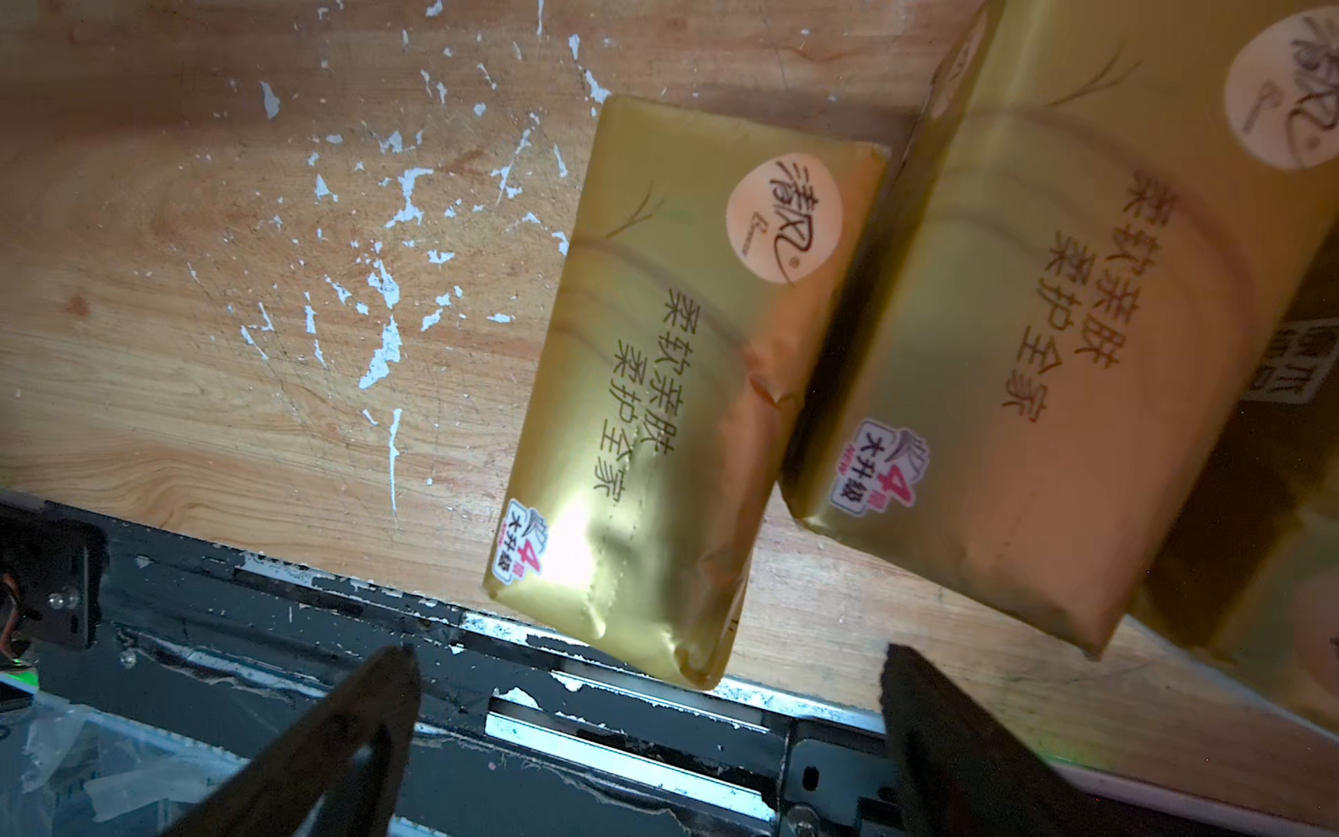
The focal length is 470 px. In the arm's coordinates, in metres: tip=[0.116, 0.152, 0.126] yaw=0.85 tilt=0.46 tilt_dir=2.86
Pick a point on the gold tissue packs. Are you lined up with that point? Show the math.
Gold tissue packs: pixel (674, 392)
Spot straight below the gripper: (686, 589)
Gap right in the picture ~ -0.004 m
Gap up in the picture ~ 0.053 m
Picture right, in the arm's axes = (cos(yaw), sin(yaw)) = (cos(0.85), sin(0.85)) = (0.660, 0.751)
Picture up, in the arm's axes = (-sin(yaw), cos(yaw)) = (-0.751, 0.660)
Move = gap right * picture right + gap up * picture up = -0.004 * (0.660, 0.751) + 0.053 * (-0.751, 0.660) = (-0.042, 0.032) m
Goal = tip + move = (0.116, 0.152) + (-0.042, 0.032) = (0.074, 0.184) m
Distance to move = sqrt((-0.042)**2 + 0.032**2) = 0.053 m
Lined up (within 0.02 m)? 0.053 >= 0.02, so no
